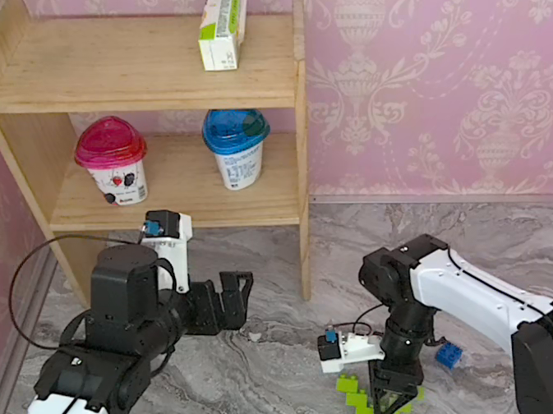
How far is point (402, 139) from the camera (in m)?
1.146
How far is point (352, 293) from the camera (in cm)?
108.6
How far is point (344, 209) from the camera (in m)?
1.220
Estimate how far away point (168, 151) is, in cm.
101.1
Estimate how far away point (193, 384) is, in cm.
97.4
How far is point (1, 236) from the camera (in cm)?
106.2
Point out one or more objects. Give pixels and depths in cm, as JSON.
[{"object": "pink lid yogurt cup", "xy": [112, 148], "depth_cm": 84.7}, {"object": "wooden two-tier shelf", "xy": [33, 98], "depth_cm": 74.0}, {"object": "blue lid yogurt cup", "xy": [238, 135], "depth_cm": 87.8}]
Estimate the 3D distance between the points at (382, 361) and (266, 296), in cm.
30.8
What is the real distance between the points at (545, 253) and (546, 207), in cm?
12.3
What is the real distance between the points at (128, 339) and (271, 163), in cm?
46.7
